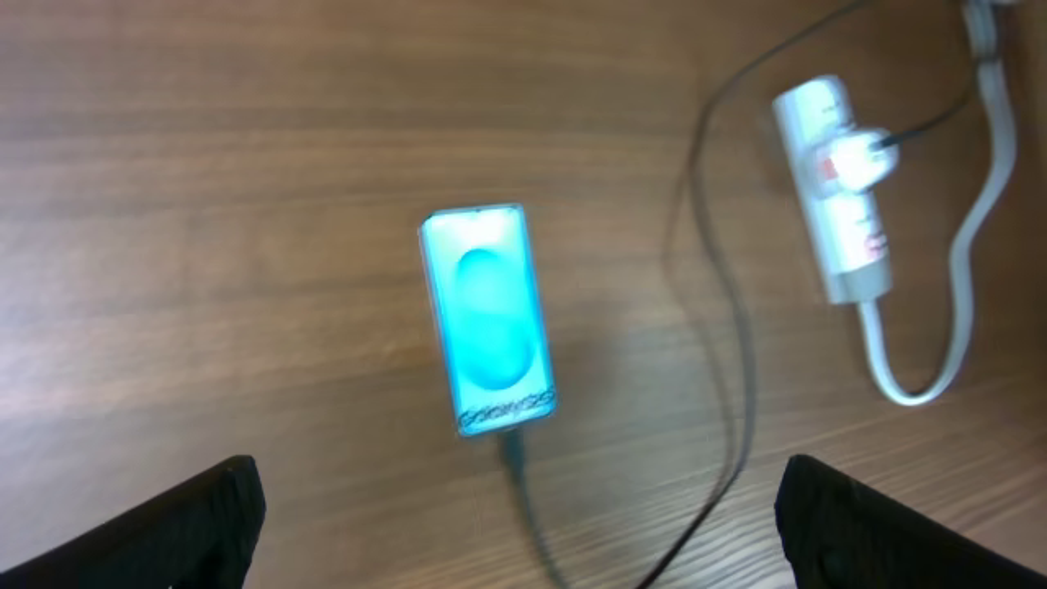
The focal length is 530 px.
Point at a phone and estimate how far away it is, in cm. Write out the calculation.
Location: (475, 238)
Endpoints: (468, 209), (509, 426)
Apparent size = √((509 − 468)² + (426 − 209)²) = 221 px
Actual size ≈ 14.5 cm
Distance = focal length × actual size ÷ apparent size = 530 × 14.5 ÷ 221 = 34.8 cm
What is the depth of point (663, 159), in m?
0.428
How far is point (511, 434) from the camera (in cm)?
35.6
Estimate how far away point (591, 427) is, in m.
0.381
